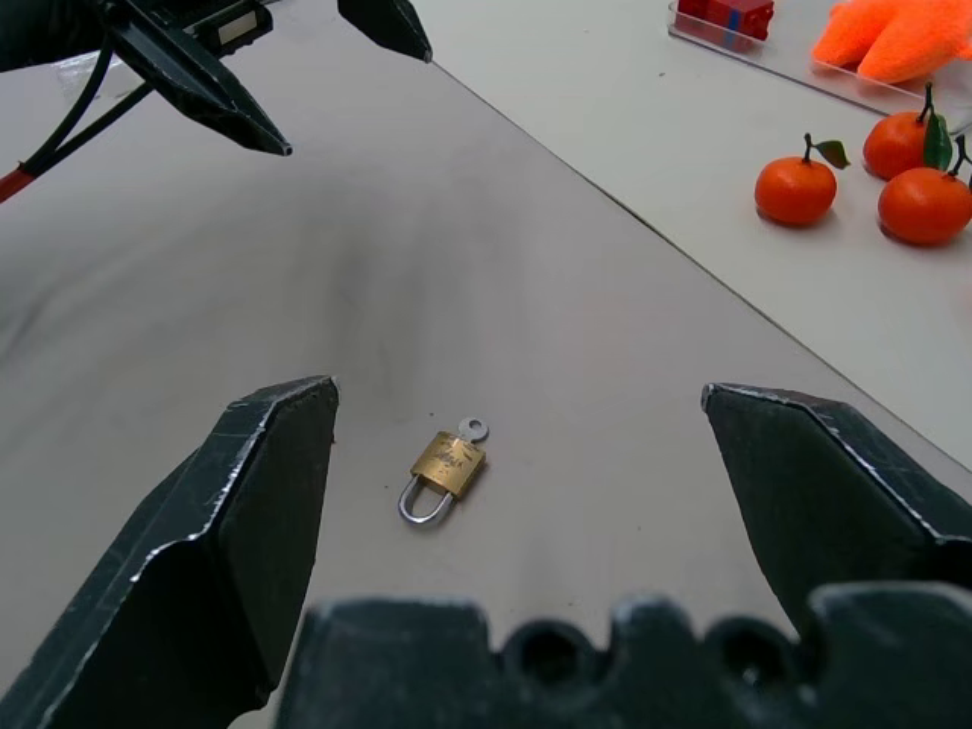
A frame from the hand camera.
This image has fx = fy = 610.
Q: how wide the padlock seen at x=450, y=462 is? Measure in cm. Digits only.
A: 2.4
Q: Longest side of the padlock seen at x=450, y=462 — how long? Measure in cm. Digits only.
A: 4.0
